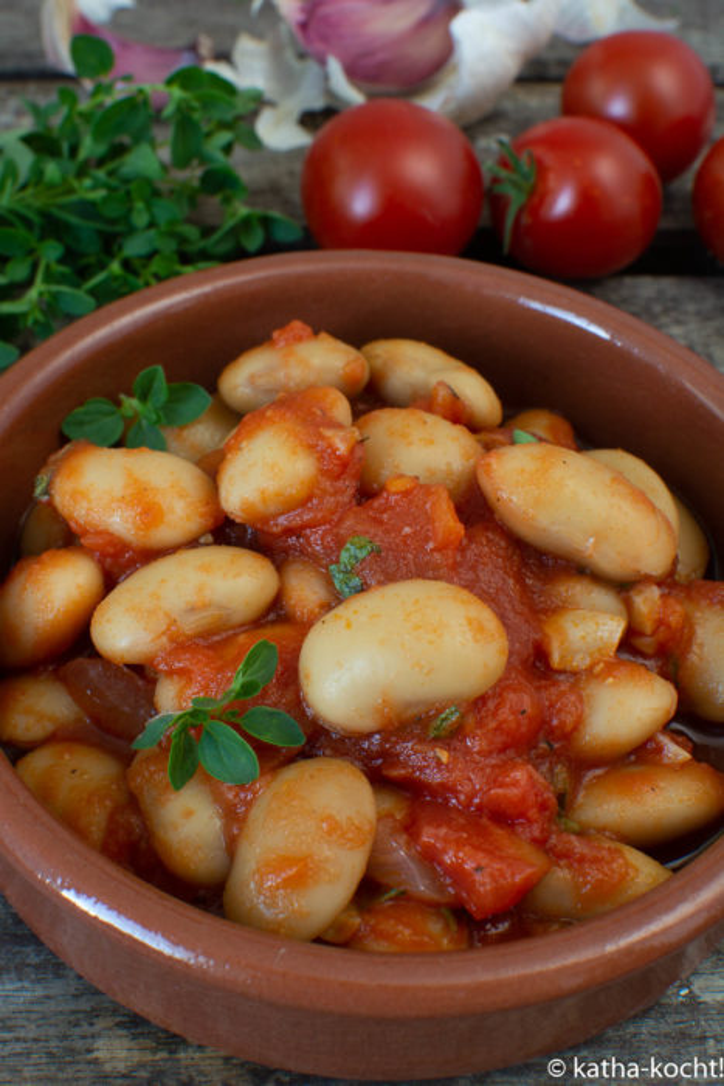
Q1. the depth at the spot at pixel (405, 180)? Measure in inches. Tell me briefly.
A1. The range from the camera to the spot at pixel (405, 180) is 13.5 inches.

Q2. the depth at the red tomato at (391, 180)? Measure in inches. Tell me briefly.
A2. The range from the camera to the red tomato at (391, 180) is 13.5 inches.

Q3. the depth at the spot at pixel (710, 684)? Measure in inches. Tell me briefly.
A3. The range from the camera to the spot at pixel (710, 684) is 10.1 inches.

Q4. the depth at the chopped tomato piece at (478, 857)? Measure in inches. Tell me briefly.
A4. The range from the camera to the chopped tomato piece at (478, 857) is 9.1 inches.

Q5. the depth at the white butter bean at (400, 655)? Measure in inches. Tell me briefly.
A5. The range from the camera to the white butter bean at (400, 655) is 9.0 inches.

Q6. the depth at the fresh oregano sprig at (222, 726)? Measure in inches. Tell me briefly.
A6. The range from the camera to the fresh oregano sprig at (222, 726) is 8.9 inches.

